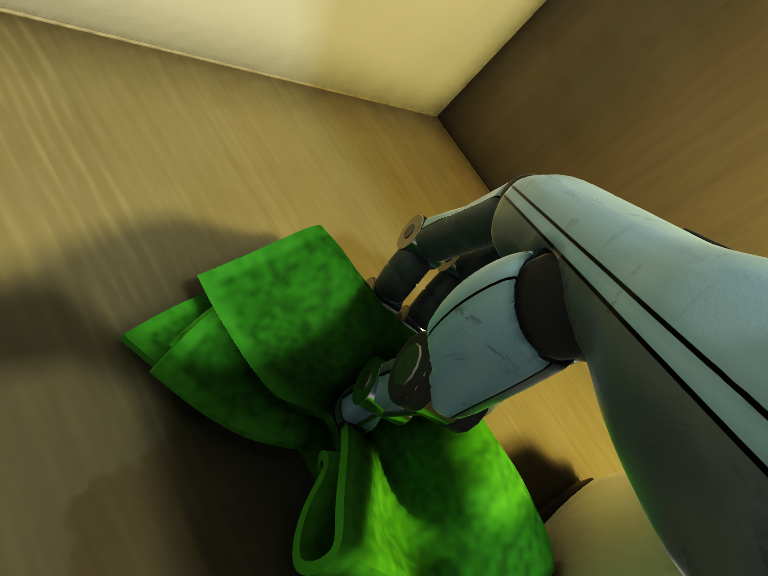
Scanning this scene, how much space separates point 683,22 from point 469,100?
18.4 cm

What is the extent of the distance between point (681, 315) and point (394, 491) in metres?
0.134

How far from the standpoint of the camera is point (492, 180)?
485mm

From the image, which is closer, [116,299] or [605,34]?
[116,299]

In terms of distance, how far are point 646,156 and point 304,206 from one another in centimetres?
30.4

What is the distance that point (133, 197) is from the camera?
196 millimetres

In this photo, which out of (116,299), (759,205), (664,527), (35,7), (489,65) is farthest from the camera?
(489,65)

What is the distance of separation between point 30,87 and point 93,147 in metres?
0.032

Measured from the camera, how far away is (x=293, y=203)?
263mm

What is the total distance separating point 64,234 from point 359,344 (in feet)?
0.359

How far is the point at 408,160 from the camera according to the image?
0.397 m

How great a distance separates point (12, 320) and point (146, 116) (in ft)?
0.403

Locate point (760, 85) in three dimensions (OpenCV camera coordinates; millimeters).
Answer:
(277, -149, 356)

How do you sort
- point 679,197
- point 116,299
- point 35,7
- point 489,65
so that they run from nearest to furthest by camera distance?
point 116,299 → point 35,7 → point 679,197 → point 489,65

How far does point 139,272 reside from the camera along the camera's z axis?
0.179 m

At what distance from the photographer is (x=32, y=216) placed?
0.539 feet

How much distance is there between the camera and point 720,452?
0.054 m

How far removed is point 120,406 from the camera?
149 mm

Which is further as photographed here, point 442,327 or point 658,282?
point 442,327

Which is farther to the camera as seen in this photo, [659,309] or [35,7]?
[35,7]

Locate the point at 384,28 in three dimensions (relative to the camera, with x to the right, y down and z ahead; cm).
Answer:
(0.0, -18.6, 34.7)

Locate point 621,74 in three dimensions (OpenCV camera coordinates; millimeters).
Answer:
(199, -179, 406)

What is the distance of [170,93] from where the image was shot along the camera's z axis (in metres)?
0.247
